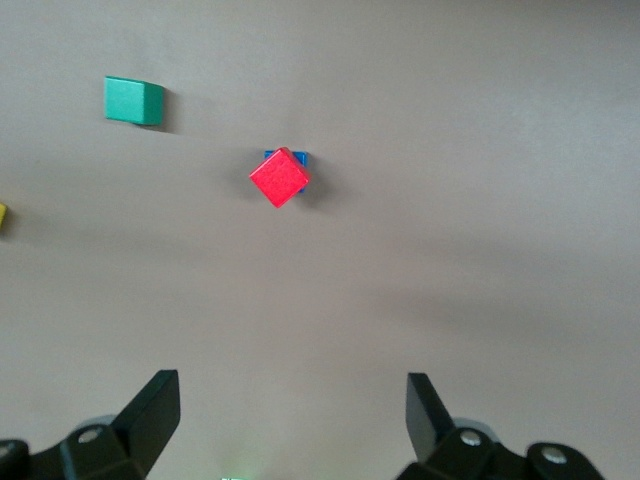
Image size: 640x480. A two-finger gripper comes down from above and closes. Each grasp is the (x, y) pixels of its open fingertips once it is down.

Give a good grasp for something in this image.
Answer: [[261, 195], [305, 156]]

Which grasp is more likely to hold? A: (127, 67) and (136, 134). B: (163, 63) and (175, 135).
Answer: A

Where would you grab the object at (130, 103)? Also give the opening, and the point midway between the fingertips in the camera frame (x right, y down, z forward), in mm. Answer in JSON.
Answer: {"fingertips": [[128, 64], [137, 136]], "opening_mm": 86, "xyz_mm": [-240, -178, 487]}

